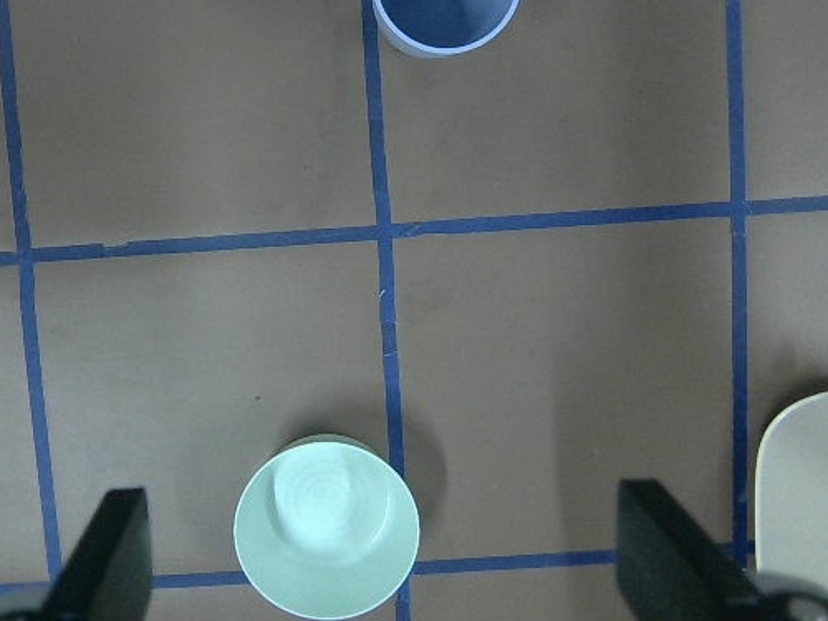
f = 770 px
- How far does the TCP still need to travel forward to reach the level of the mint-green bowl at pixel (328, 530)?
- 35.9 centimetres
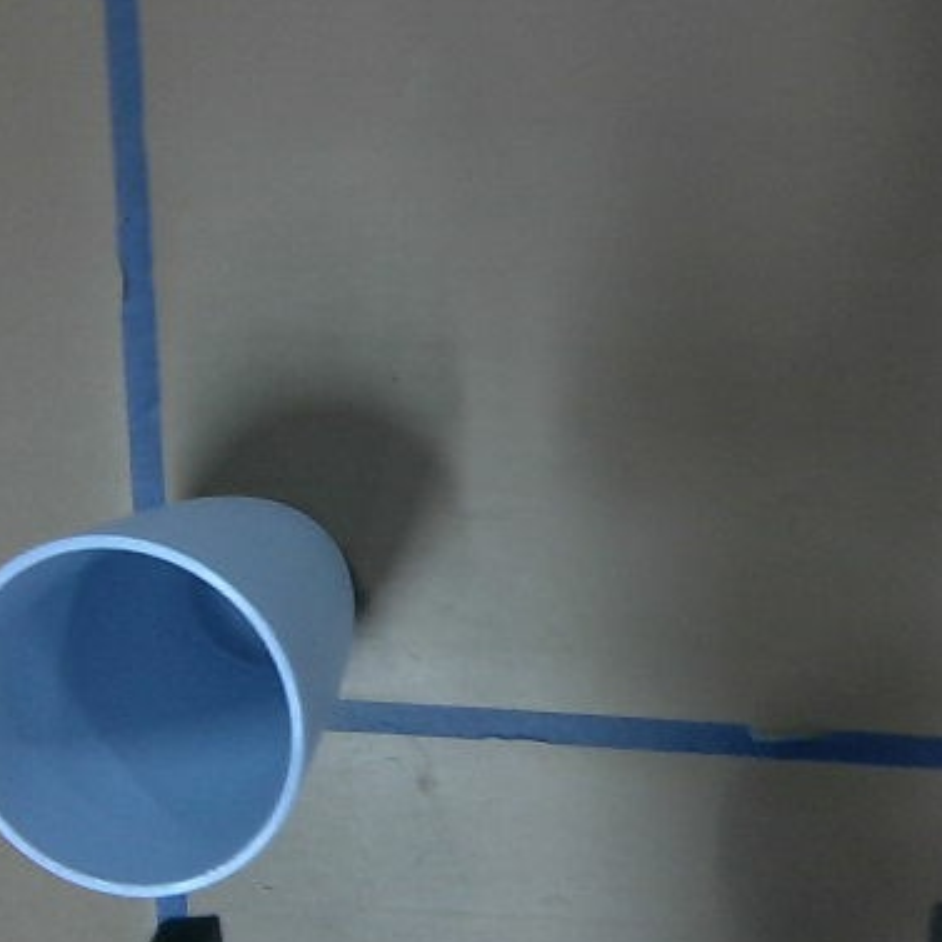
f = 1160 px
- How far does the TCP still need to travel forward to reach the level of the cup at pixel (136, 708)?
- 10.4 centimetres
